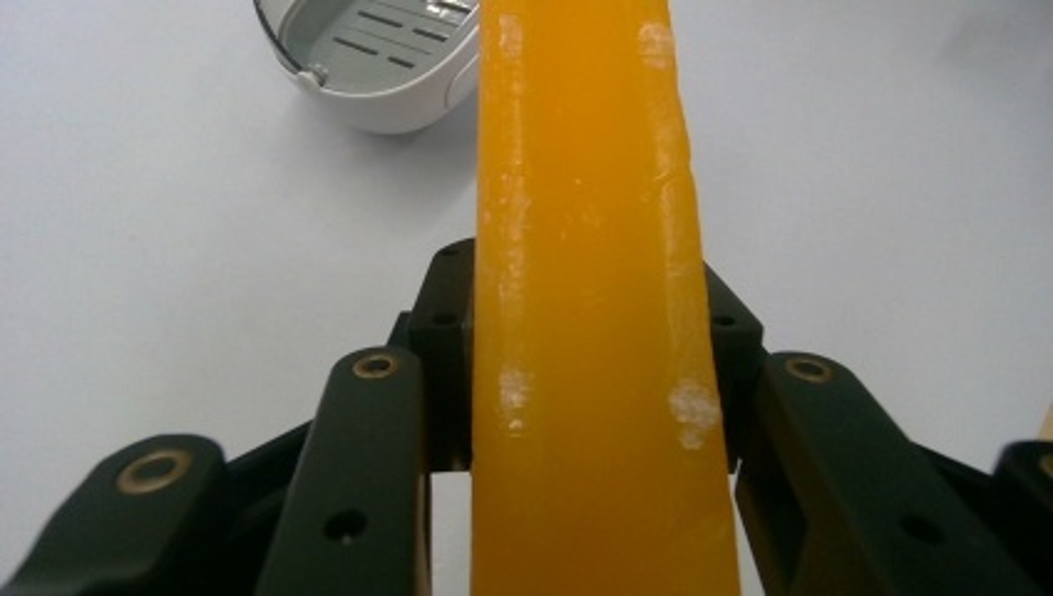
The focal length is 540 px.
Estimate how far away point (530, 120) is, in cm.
8.7
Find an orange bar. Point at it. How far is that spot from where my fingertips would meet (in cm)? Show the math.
Where the fingertips would meet: at (550, 274), depth ≈ 10.8 cm
Orange bar: at (602, 502), depth ≈ 6.9 cm
Forward = object depth - fingertip depth = 6.9 - 10.8 = -3.9 cm
Right of the fingertips ≈ 0.5 cm
Down from the fingertips ≈ 3.1 cm
Distance = √(forward² + right² + down²) = √((-3.9)² + 0.5² + 3.1²) = 5.0 cm
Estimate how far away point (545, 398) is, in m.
0.07
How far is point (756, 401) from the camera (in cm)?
7.9
